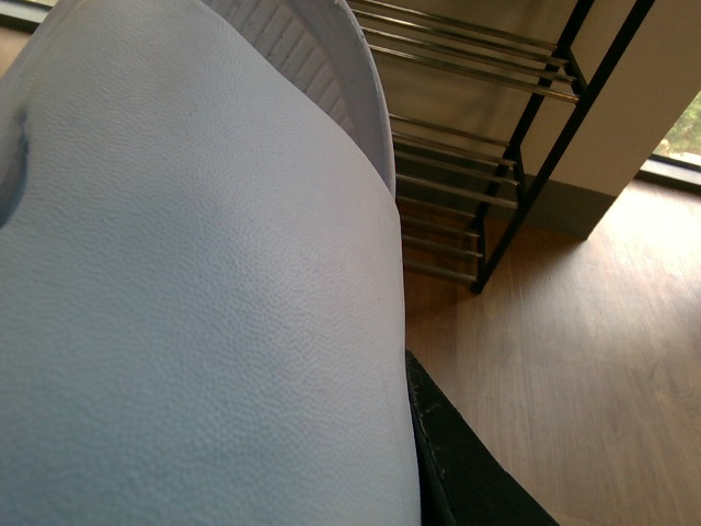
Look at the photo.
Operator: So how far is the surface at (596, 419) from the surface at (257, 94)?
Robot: Around 72.0 centimeters.
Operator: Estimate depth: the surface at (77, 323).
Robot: Around 5.6 centimeters.
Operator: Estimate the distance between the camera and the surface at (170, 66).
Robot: Around 6.7 centimeters.
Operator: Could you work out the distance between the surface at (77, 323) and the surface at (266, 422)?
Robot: Around 2.8 centimeters.
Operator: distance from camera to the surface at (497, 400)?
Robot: Around 63.0 centimeters.
